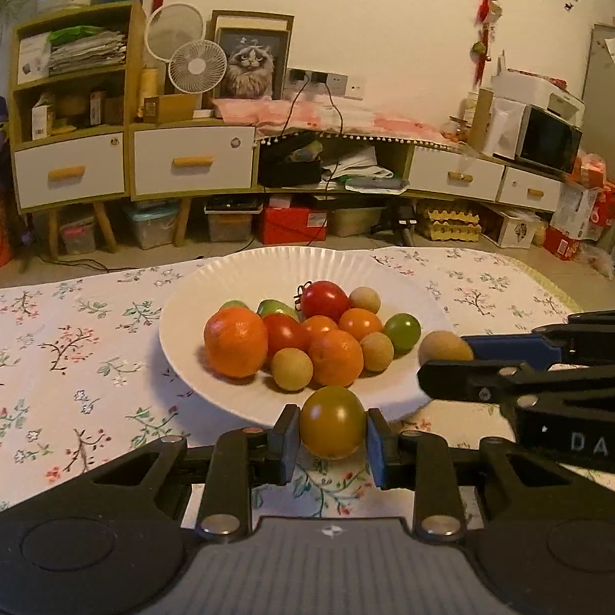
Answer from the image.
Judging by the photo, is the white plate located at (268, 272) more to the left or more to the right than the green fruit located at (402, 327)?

left

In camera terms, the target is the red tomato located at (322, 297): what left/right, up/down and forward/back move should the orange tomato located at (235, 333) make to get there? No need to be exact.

5 centimetres to the right, 3 centimetres up, 8 centimetres forward

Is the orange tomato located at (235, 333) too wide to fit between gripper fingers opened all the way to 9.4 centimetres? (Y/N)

N

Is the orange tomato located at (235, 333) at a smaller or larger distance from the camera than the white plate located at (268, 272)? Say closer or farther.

closer

